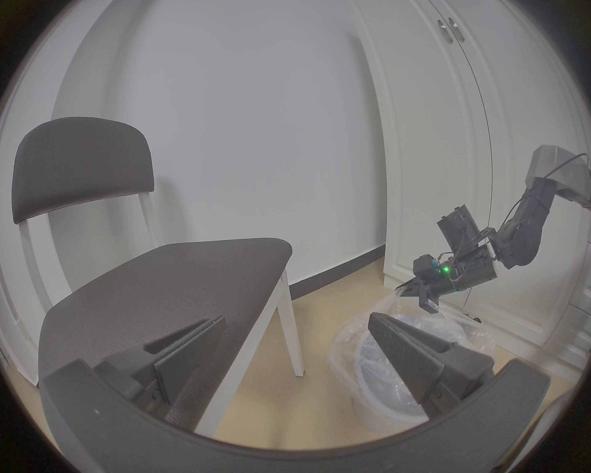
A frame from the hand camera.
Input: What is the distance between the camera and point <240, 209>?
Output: Roughly 57.0 centimeters from the viewpoint.
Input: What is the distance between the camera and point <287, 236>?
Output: Roughly 67.7 centimeters from the viewpoint.
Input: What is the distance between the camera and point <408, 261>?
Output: Roughly 58.1 centimeters from the viewpoint.
